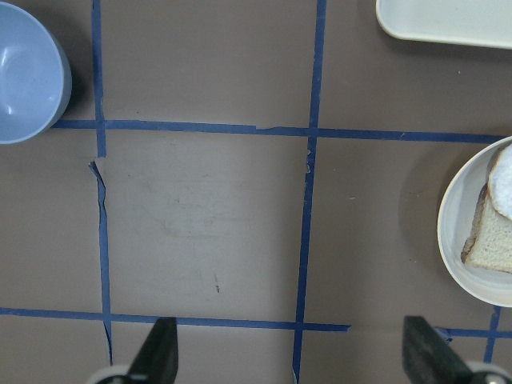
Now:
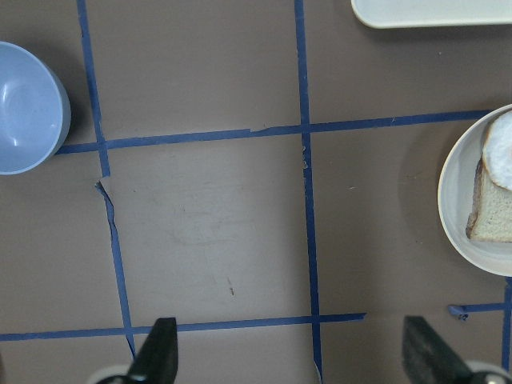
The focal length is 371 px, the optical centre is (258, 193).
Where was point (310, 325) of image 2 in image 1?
[292, 331]
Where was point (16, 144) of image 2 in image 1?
[10, 112]
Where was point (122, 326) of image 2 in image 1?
[100, 311]
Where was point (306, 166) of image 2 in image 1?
[308, 170]
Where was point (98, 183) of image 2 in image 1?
[92, 163]
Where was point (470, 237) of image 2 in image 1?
[464, 261]
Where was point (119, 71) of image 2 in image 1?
[127, 49]
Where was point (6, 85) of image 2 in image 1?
[7, 49]
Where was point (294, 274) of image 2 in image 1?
[282, 278]
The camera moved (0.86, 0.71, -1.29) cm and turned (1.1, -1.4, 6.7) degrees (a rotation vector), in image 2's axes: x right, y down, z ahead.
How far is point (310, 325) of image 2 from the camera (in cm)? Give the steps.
Match in image 1: (292, 331)
Lens distortion: small
Without the rotation = (292, 331) rotated by (-1.1, 1.4, -6.7) degrees = (318, 334)
Shift in y = 334 - 325 = 9 px, too small to triangulate
Depth: about 47.4 cm
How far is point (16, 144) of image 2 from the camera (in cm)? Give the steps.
Match in image 1: (10, 112)
Lens distortion: small
Without the rotation = (10, 112) rotated by (-1.1, 1.4, -6.7) degrees = (17, 149)
Shift in y = 149 - 144 = 5 px, too small to triangulate
Depth: about 43.3 cm
